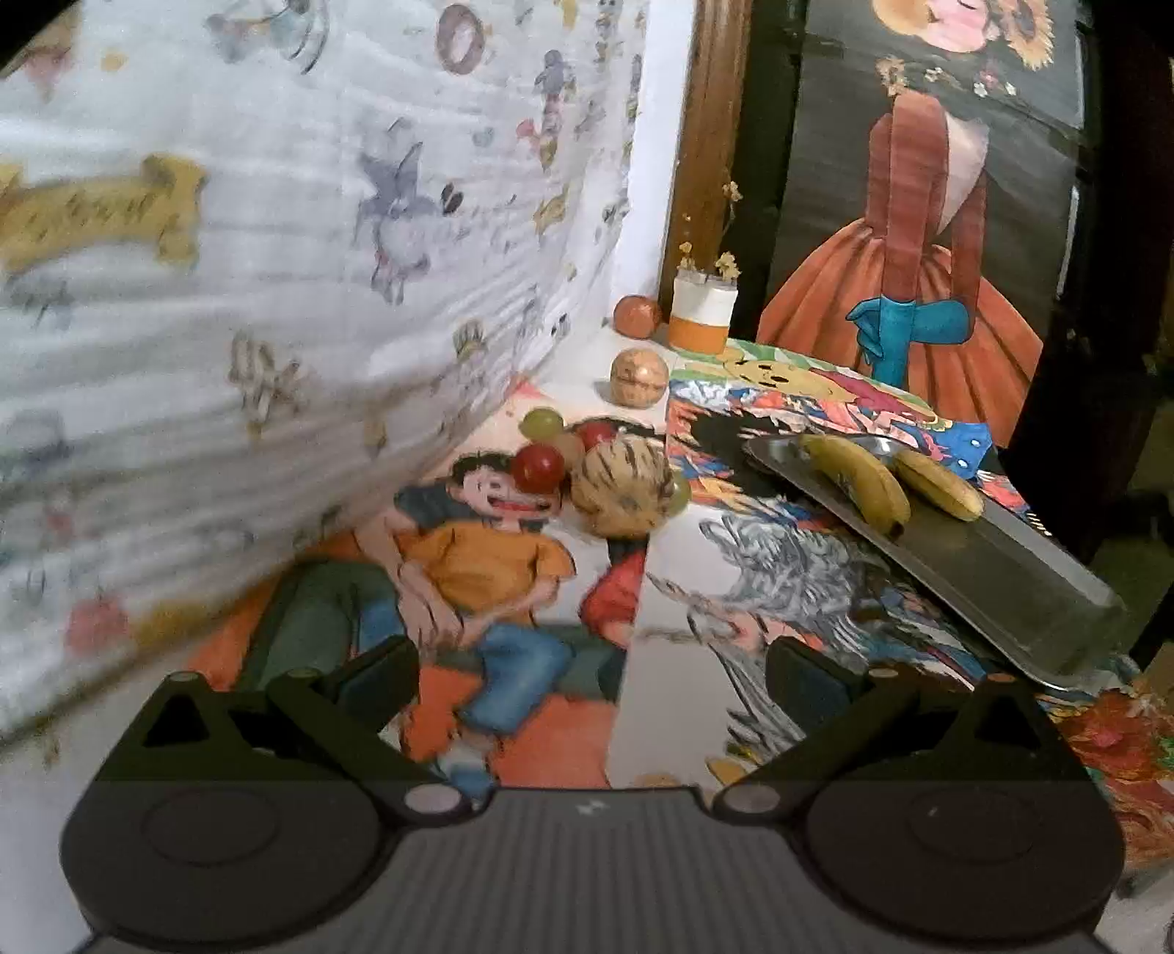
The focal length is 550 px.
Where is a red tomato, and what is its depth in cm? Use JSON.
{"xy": [540, 468], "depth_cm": 30.1}
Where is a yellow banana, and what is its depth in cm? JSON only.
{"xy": [939, 485], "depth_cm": 36.0}
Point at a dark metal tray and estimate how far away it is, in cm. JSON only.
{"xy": [996, 564], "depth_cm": 30.7}
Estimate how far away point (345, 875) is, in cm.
4.3
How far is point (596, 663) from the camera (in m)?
0.201
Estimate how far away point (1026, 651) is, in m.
0.224
